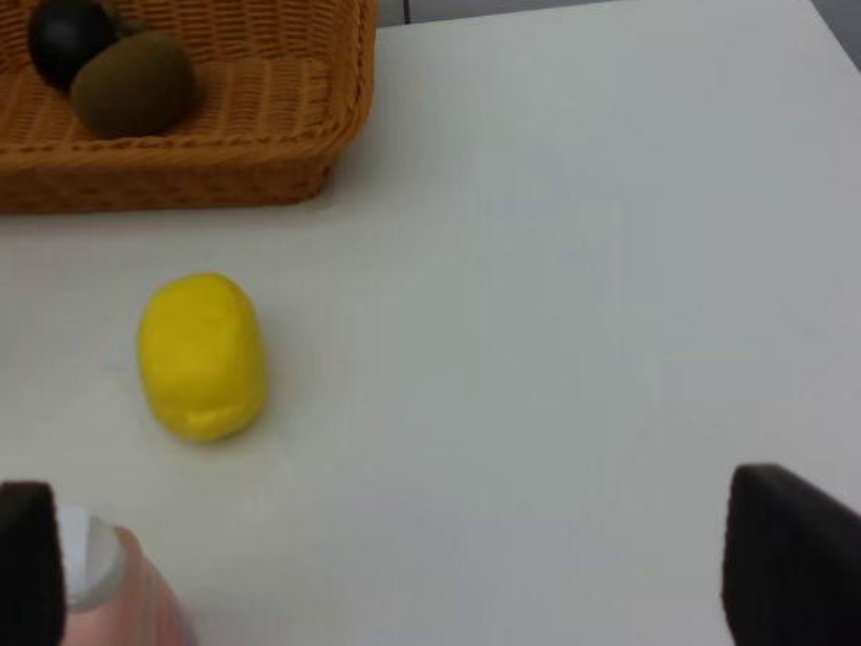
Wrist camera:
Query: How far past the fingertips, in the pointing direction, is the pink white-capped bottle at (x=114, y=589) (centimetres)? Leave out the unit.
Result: 14.0
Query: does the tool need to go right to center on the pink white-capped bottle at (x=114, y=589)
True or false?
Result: false
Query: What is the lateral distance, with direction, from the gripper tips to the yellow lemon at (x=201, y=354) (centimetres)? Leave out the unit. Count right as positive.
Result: -6.5
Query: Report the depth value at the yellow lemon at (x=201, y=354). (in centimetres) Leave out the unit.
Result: 41.0
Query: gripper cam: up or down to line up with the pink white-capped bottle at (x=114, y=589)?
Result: down
